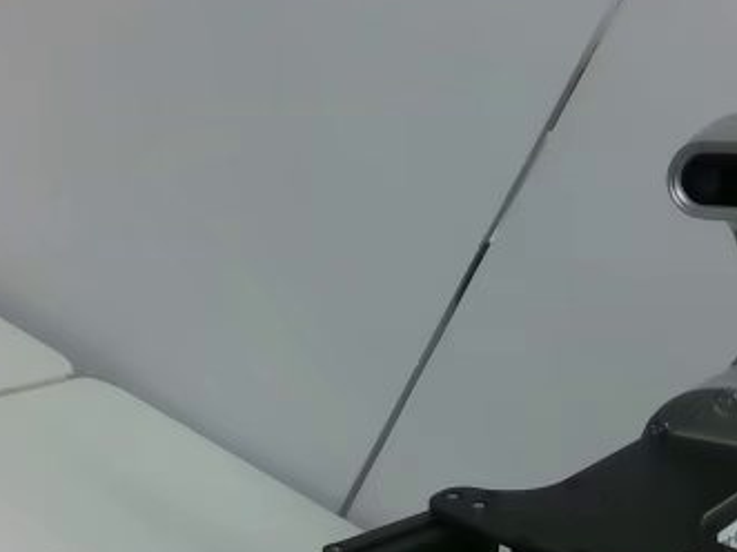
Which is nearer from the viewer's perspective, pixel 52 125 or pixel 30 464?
pixel 30 464

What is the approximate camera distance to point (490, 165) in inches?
34.66

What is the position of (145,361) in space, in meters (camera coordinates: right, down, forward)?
(-0.154, 0.059, 0.930)

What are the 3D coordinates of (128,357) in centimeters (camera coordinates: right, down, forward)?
(-16.7, 5.6, 93.2)

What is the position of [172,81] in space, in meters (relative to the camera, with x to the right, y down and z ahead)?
(-0.131, -0.131, 0.914)

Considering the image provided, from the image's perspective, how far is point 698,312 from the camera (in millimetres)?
864

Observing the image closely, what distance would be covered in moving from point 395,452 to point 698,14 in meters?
0.33

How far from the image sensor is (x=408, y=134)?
88.8cm

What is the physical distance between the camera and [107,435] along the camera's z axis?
820mm

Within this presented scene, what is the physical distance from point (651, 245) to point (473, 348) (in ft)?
0.41

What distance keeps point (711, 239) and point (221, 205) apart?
12.23 inches

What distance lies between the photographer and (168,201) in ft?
3.02

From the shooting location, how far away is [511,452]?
0.89 meters

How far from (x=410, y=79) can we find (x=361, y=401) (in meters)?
0.21

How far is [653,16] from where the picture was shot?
85.6 cm

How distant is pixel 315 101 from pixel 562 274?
195 mm

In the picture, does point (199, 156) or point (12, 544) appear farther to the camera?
point (199, 156)

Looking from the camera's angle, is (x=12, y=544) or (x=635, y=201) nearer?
(x=12, y=544)

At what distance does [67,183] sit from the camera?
0.93 m

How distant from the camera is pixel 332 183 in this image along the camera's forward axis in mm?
899

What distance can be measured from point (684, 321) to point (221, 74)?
0.34 meters
